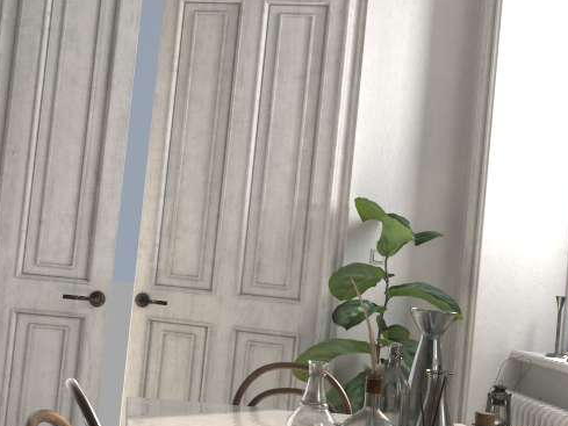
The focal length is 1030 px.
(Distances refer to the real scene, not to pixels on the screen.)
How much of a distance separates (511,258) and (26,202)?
2456 mm

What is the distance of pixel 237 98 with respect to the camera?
18.3 feet

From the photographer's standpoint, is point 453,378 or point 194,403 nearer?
point 194,403

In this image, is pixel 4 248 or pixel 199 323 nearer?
pixel 4 248

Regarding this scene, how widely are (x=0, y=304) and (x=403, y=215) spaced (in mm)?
2128

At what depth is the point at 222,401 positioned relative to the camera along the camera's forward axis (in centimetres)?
547

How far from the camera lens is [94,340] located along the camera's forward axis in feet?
17.1

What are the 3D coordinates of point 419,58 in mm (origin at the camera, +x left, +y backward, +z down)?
(-725, -5513, -825)

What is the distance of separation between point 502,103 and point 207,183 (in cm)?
162

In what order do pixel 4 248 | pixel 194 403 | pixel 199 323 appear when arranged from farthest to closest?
pixel 199 323 → pixel 4 248 → pixel 194 403

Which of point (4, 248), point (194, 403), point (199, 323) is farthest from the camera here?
point (199, 323)

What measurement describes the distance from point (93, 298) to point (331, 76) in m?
1.70

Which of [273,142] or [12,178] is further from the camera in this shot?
[273,142]

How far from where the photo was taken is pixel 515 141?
519 cm

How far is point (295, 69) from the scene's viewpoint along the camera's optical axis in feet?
18.2

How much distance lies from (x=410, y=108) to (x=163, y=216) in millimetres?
1466

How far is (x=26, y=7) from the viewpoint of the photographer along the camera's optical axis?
5.23 metres

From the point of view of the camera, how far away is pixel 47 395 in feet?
17.0

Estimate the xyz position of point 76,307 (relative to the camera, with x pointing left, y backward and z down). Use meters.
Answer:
(1.06, -5.21, 0.48)

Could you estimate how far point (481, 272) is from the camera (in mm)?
5133

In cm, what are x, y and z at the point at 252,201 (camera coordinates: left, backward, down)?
(17, -554, -6)

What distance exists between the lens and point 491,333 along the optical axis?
5129 millimetres

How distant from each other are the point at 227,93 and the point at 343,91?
2.14ft
